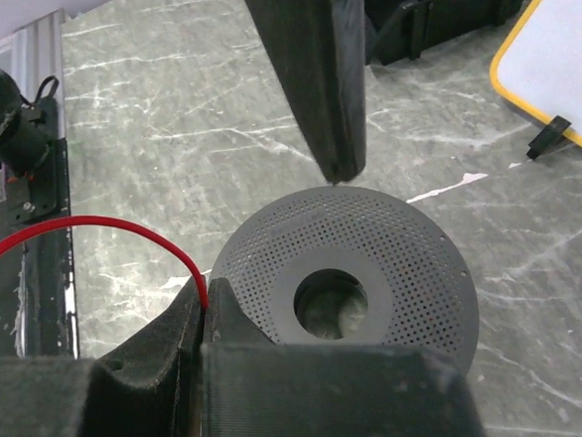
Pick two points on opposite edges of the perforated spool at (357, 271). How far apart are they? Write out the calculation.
Real size ≈ 19.0 cm
Endpoints: (222, 250), (474, 289)
Size in the image = √((474 − 222)² + (289 − 250)²) = 255 px
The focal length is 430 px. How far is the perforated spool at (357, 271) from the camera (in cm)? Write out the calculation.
Depth = focal length × real size / size in the image = 430 × 19.0 / 255 = 32.0 cm
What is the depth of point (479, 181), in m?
0.394
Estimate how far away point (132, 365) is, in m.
0.074
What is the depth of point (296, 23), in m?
0.073
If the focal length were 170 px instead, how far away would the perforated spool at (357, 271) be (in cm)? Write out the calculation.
Depth = focal length × real size / size in the image = 170 × 19.0 / 255 = 12.7 cm
